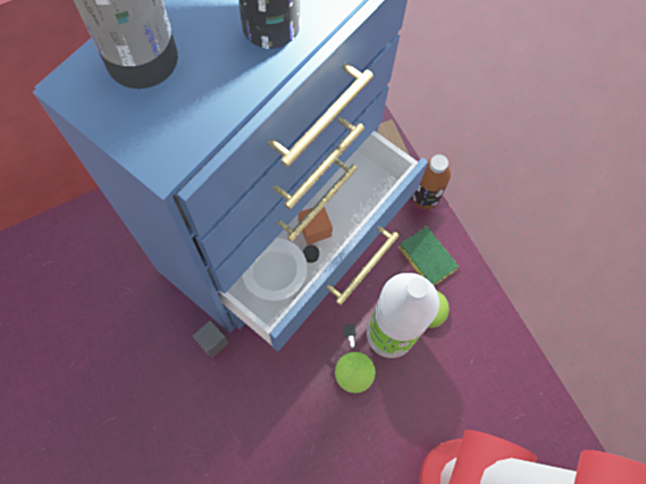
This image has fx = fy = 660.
Prompt: Which one is farther, camera-wise: the block located at column 210, row 339 or the bottle located at column 402, row 315?
Response: block

Prompt: Which is at less depth: the sponge located at column 428, row 256 or the spot at pixel column 154, row 76?
Response: spot at pixel column 154, row 76

Prompt: distance from camera to the spot at pixel column 191, row 432 in cm? Leave out the unit.
Response: 114.5

Prompt: Which lies at the greater depth: the spot at pixel column 380, row 133 or the spot at pixel column 207, row 332?
Response: spot at pixel column 380, row 133

Prompt: The spot at pixel column 384, row 184 is how far from the camera in cm? Leave out the unit.
Response: 117.0

Prompt: How far is the spot at pixel column 352, row 272 from where the picture was taken in cm? Leave out the unit.
Response: 125.3

